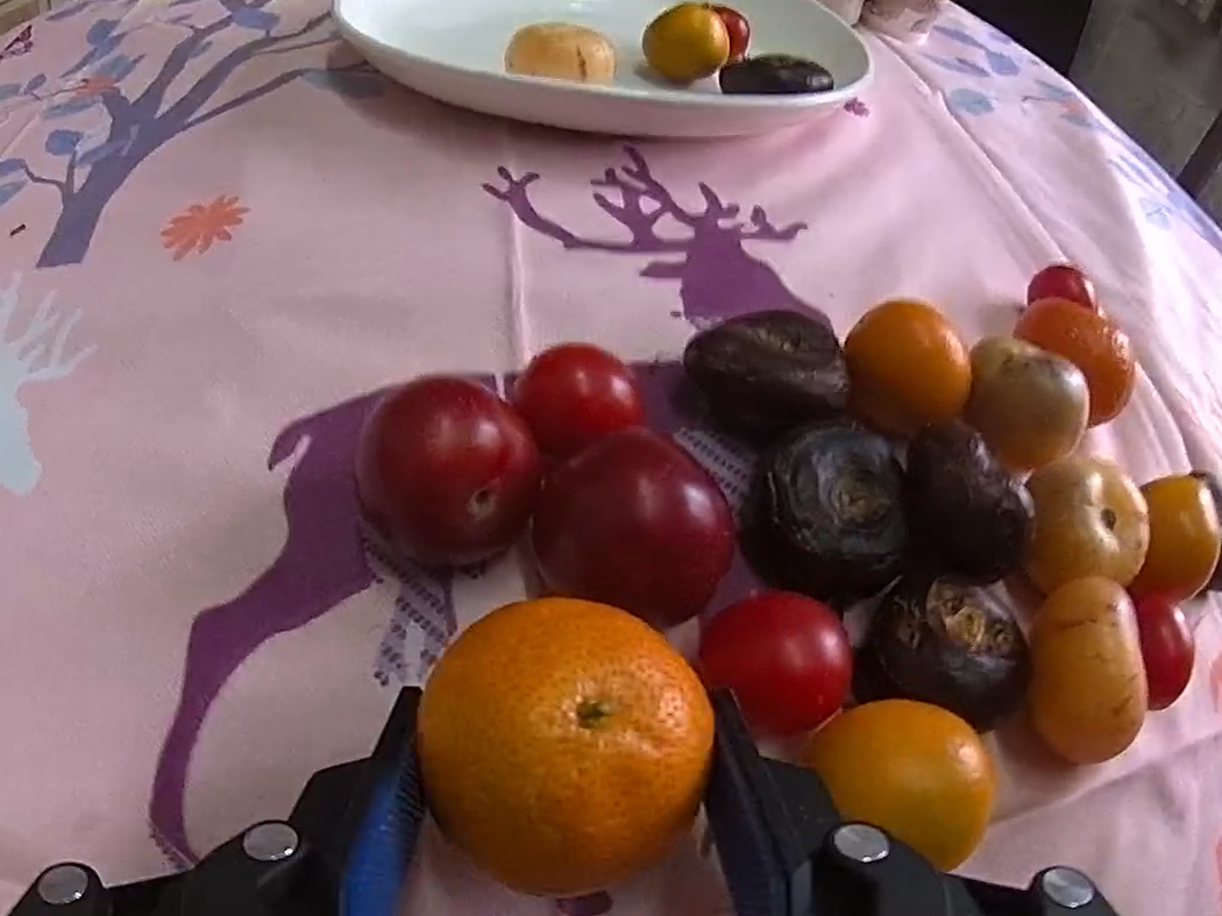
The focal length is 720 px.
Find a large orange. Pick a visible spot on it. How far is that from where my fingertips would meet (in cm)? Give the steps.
Where the fingertips would meet: pixel (562, 717), depth ≈ 13.1 cm
Large orange: pixel (566, 745), depth ≈ 9.2 cm
Ahead = object depth - fingertip depth = 9.2 - 13.1 = -3.9 cm
Right of the fingertips ≈ 0.1 cm
Down from the fingertips ≈ -0.6 cm
Straight-line distance = √(ahead² + right² + down²) = √((-3.9)² + 0.1² + (-0.6)²) = 3.9 cm
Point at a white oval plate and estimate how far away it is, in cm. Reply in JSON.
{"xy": [459, 15], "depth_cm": 29.9}
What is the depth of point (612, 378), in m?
0.156
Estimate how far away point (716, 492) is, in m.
0.138
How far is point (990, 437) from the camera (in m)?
0.168
